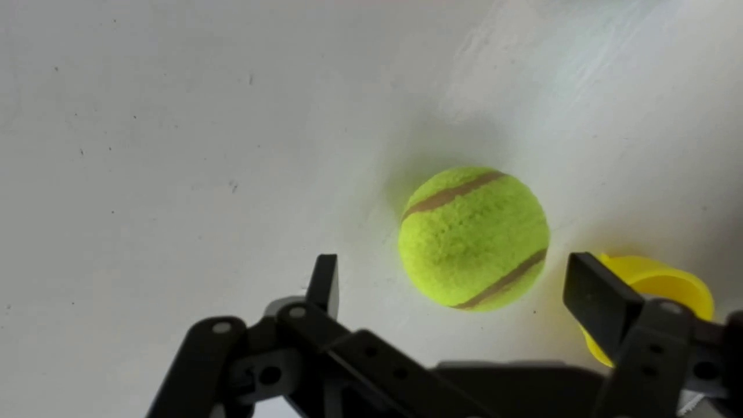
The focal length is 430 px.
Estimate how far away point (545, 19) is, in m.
0.18
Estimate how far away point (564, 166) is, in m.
0.21
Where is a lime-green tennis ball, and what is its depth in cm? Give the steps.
Location: (473, 238)
Endpoints: (400, 222), (546, 254)
Apparent size = sqrt((546 - 400)^2 + (254 - 222)^2) = 149 px
Physical size ≈ 6.2 cm
Distance from the camera = focal length * physical size / apparent size = 430 * 6.2 / 149 = 17.9 cm
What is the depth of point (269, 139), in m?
0.20
